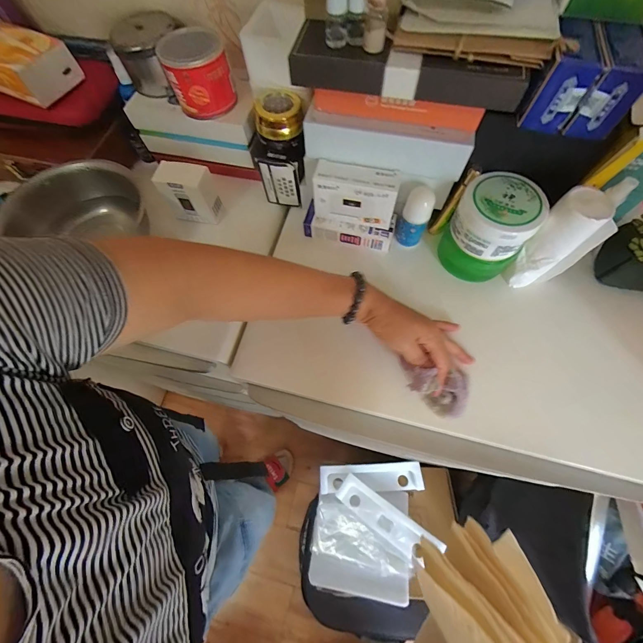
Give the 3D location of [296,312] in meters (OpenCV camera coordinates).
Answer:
(-0.029, -0.011, 0.349)

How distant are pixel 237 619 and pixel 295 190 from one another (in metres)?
1.383

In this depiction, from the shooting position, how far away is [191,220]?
0.496m

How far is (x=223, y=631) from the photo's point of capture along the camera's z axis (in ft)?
3.385

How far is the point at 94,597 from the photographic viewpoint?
0.647 feet

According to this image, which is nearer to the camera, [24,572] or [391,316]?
[24,572]

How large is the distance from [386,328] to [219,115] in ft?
1.251

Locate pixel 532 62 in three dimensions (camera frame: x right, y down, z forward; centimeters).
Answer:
(19.1, -23.5, 27.8)

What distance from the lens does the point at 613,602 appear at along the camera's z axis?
2.093 ft

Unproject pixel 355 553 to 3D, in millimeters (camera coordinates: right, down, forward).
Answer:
(99, 673, 887)

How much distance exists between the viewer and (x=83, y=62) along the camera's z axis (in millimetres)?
488

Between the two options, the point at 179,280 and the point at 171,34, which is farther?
the point at 171,34

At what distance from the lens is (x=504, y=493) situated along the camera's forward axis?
73.6 centimetres

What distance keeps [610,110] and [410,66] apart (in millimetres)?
191

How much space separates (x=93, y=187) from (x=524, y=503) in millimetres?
1048

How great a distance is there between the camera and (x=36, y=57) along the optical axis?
16.66 inches

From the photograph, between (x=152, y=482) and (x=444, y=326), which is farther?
(x=444, y=326)

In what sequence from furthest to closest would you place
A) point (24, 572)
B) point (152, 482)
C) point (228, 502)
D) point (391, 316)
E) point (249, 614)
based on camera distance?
point (249, 614), point (228, 502), point (391, 316), point (152, 482), point (24, 572)

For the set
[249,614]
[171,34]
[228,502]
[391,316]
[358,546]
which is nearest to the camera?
[391,316]

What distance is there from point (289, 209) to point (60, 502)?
44.9 cm

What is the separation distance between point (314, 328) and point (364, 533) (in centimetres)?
77.5

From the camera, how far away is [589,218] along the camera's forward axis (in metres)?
0.326

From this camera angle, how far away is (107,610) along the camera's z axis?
7.88 inches
